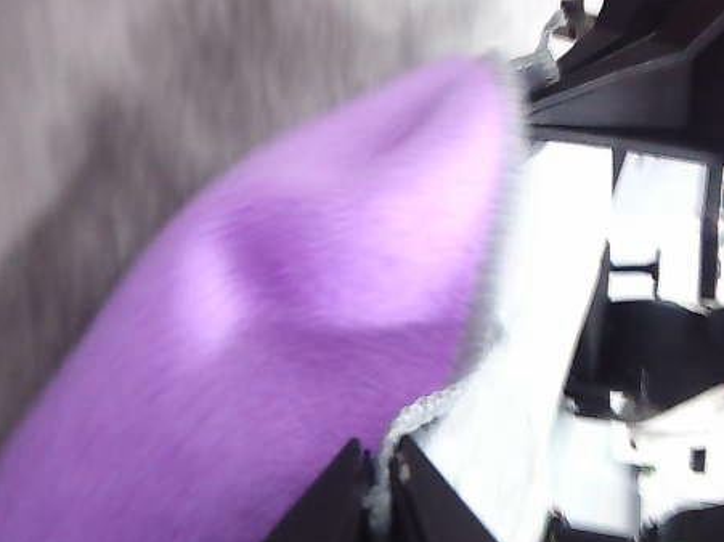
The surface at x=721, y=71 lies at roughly 0.243 meters from the camera.
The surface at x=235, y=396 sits 0.133 meters from the camera.
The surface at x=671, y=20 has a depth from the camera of 0.247 meters.
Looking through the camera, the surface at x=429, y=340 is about 0.154 meters away.
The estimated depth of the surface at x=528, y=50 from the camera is 0.423 meters.
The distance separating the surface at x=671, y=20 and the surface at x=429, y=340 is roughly 0.163 meters.
